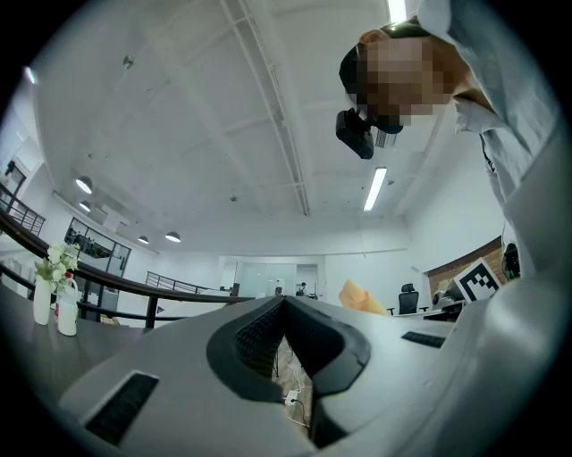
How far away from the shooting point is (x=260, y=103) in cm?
163.3

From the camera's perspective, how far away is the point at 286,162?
2434 mm

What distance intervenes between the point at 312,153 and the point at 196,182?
3079 mm

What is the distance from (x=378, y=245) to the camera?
10.318 ft

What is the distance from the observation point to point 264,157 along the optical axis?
2573mm

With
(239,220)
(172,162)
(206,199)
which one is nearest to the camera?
(172,162)

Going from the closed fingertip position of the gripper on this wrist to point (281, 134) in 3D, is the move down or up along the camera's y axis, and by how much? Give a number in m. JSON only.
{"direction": "up", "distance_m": 1.664}

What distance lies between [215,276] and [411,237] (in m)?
6.059

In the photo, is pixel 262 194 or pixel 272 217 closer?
pixel 262 194

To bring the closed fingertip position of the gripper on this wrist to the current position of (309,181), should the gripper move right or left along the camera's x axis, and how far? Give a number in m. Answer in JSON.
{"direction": "right", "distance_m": 0.506}

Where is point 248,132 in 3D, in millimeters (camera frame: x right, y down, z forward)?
(-683, -1724, 2093)

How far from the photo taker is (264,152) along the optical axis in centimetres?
246.7

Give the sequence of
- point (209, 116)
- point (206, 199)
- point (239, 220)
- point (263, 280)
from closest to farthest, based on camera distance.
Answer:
point (209, 116), point (206, 199), point (239, 220), point (263, 280)

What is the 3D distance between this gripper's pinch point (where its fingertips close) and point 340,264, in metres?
3.592

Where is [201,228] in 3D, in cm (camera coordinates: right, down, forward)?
(-325.5, 5.2, 471.6)

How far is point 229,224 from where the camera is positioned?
448.1cm

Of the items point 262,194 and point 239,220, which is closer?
point 262,194

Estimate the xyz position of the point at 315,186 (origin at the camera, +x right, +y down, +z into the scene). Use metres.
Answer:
(0.700, -0.999, 3.114)

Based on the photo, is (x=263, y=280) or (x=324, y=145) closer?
(x=324, y=145)

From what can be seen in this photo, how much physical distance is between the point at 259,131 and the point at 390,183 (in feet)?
8.201

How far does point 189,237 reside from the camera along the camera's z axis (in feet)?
15.403

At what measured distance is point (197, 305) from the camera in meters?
2.397

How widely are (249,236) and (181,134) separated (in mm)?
3194

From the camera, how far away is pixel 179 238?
11.676 ft

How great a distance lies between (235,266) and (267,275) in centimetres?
156.1

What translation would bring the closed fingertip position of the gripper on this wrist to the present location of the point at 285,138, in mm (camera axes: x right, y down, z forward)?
(-13, -1626, 2015)

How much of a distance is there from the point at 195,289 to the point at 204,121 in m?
5.052
